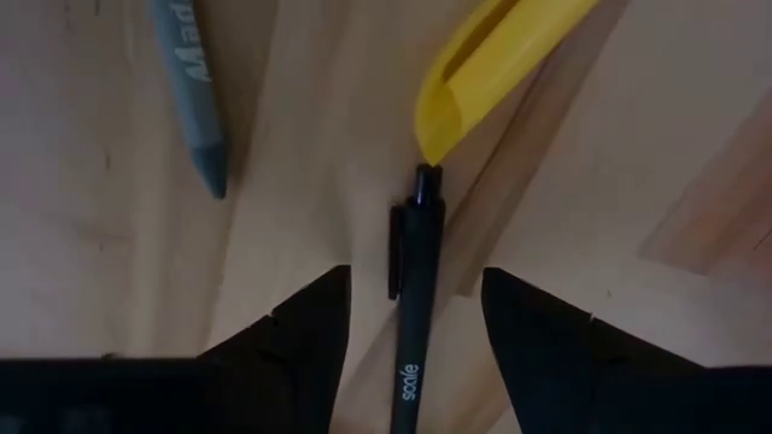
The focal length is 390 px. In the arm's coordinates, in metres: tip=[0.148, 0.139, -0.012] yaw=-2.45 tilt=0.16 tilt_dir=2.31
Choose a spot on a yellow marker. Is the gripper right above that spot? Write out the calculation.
Yellow marker: pixel (508, 36)
Spot straight below the gripper: (424, 288)
Error right in the picture: about 0.013 m
Error up in the picture: about 0.064 m
Picture right, in the arm's axes = (cos(yaw), sin(yaw)) = (cos(-2.45), sin(-2.45)) = (-0.770, -0.638)
Picture up, in the arm's axes = (-sin(yaw), cos(yaw)) = (0.638, -0.770)
Move = error right * picture right + error up * picture up = 0.013 * (-0.770, -0.638) + 0.064 * (0.638, -0.770) = (0.031, -0.058) m
Target = tip + move = (0.148, 0.139) + (0.031, -0.058) = (0.179, 0.081) m
Length of the move = sqrt(0.031^2 + (-0.058)^2) = 0.066 m
Lined up (within 0.02 m)? 0.066 >= 0.02, so no
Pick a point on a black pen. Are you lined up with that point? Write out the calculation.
Black pen: pixel (416, 216)
Spot straight below the gripper: (424, 288)
Error right in the picture: about -0.003 m
Error up in the picture: about 0.023 m
Picture right, in the arm's axes = (cos(yaw), sin(yaw)) = (cos(-2.45), sin(-2.45)) = (-0.770, -0.638)
Picture up, in the arm's axes = (-sin(yaw), cos(yaw)) = (0.638, -0.770)
Move = error right * picture right + error up * picture up = -0.003 * (-0.770, -0.638) + 0.023 * (0.638, -0.770) = (0.017, -0.016) m
Target = tip + move = (0.148, 0.139) + (0.017, -0.016) = (0.165, 0.123) m
Length of the move = sqrt(0.017^2 + (-0.016)^2) = 0.023 m
Lined up (within 0.02 m)? 0.023 >= 0.02, so no
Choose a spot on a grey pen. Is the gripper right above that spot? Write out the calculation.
Grey pen: pixel (175, 25)
Spot straight below the gripper: (424, 288)
Error right in the picture: about -0.050 m
Error up in the picture: about 0.067 m
Picture right, in the arm's axes = (cos(yaw), sin(yaw)) = (cos(-2.45), sin(-2.45)) = (-0.770, -0.638)
Picture up, in the arm's axes = (-sin(yaw), cos(yaw)) = (0.638, -0.770)
Move = error right * picture right + error up * picture up = -0.050 * (-0.770, -0.638) + 0.067 * (0.638, -0.770) = (0.081, -0.020) m
Target = tip + move = (0.148, 0.139) + (0.081, -0.020) = (0.229, 0.119) m
Length of the move = sqrt(0.081^2 + (-0.020)^2) = 0.083 m
Lined up (within 0.02 m)? 0.083 >= 0.02, so no
